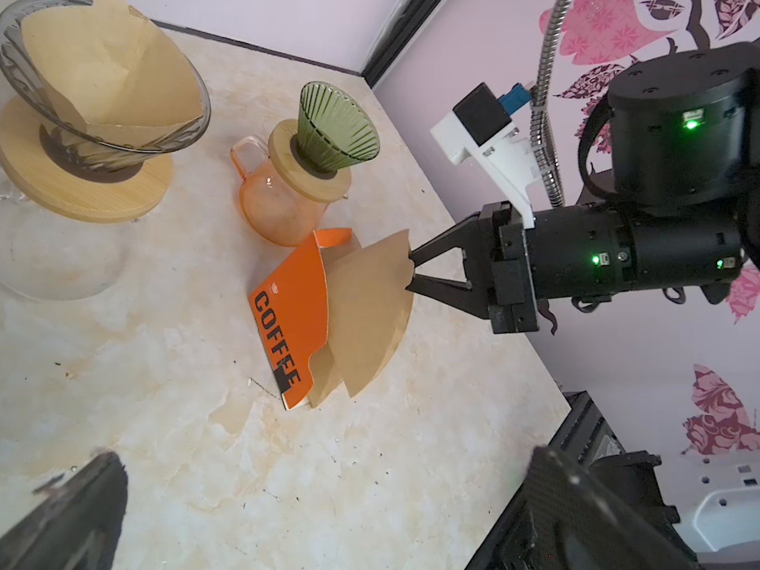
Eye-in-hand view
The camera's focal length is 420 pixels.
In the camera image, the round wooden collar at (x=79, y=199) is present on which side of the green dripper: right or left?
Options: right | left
left
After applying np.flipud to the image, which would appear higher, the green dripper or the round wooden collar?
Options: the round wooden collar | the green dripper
the round wooden collar
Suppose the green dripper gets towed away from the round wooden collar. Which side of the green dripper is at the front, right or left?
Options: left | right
right
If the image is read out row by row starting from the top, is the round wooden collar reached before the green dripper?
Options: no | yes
no
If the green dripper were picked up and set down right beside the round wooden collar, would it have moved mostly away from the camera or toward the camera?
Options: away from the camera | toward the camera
toward the camera
